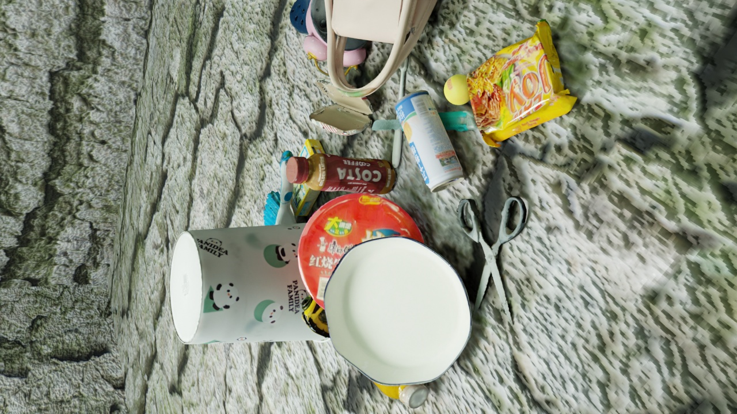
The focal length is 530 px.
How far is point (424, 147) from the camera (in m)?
0.703
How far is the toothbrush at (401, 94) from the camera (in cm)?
83.8
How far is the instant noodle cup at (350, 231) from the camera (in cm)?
80.1
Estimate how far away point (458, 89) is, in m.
0.688
